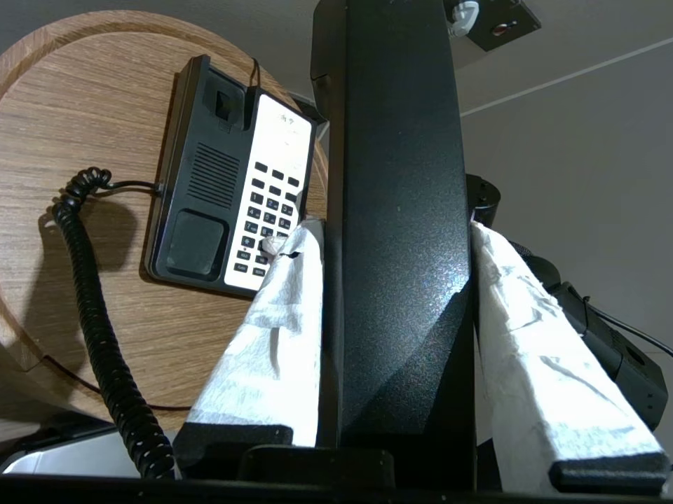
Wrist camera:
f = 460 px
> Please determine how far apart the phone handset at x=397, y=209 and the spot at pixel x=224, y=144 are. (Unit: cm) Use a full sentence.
The spot at pixel x=224, y=144 lies at a distance from the phone handset at x=397, y=209 of about 37.7 centimeters.
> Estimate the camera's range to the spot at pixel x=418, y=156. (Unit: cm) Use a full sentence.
The spot at pixel x=418, y=156 sits 11.5 centimeters from the camera.
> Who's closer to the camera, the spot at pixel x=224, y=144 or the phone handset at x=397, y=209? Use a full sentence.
Of the phone handset at x=397, y=209 and the spot at pixel x=224, y=144, the one nearer the lens is the phone handset at x=397, y=209.
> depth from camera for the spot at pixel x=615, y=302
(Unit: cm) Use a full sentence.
The spot at pixel x=615, y=302 is at a depth of 77.6 centimeters.
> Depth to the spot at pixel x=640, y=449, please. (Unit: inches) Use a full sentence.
In this image, the depth of the spot at pixel x=640, y=449 is roughly 2.3 inches.
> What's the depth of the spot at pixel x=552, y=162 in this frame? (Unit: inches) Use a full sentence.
The spot at pixel x=552, y=162 appears at a camera distance of 34.3 inches.
